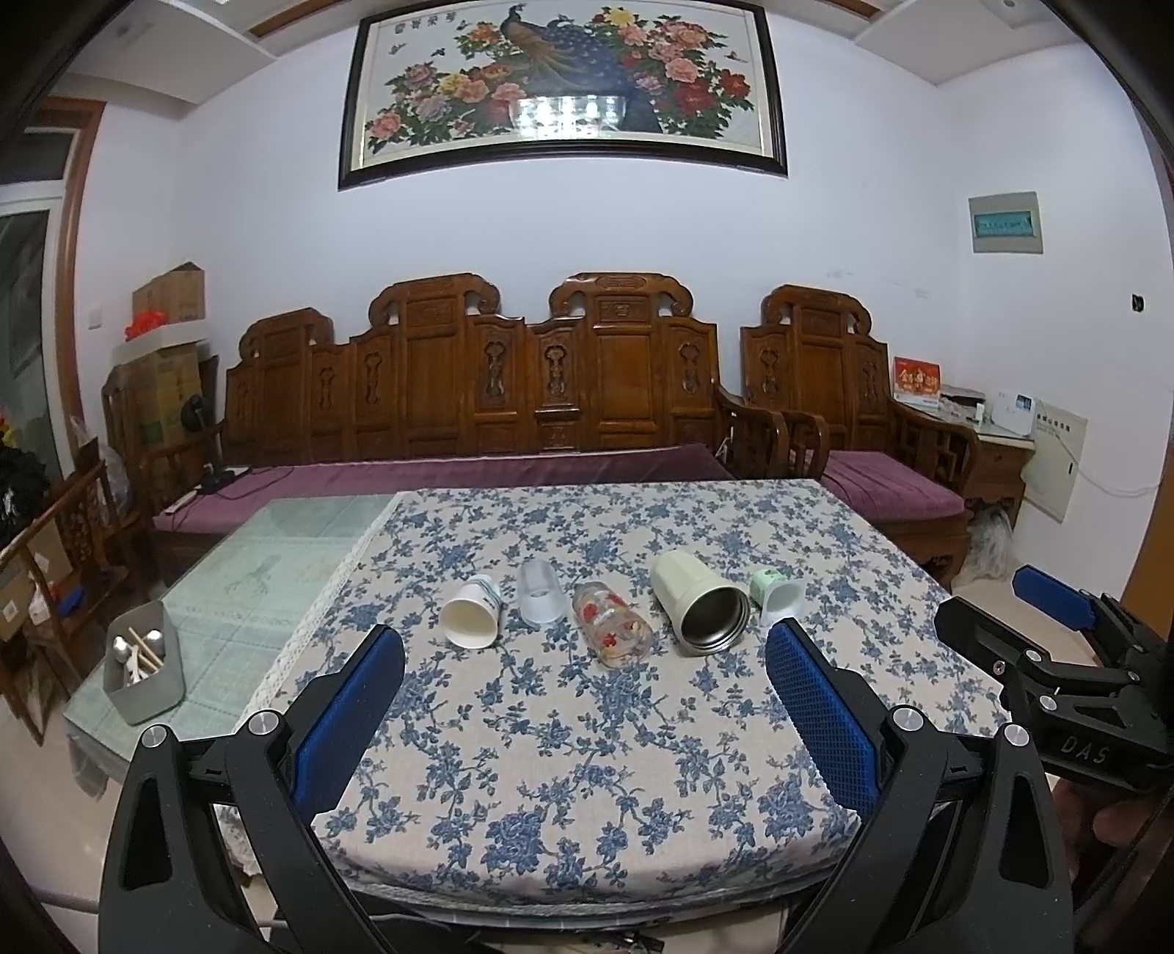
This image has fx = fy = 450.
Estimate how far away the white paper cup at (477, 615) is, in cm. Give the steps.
True size ≈ 6.7 cm
Opposite edges: (455, 595), (497, 634)
Apparent size = √((497 − 455)² + (634 − 595)²) = 57 px
Distance from the camera = focal length × true size ÷ apparent size = 450 × 6.7 ÷ 57 = 52.9 cm
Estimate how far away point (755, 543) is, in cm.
74.0
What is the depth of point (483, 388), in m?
1.589
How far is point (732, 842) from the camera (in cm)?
27.2
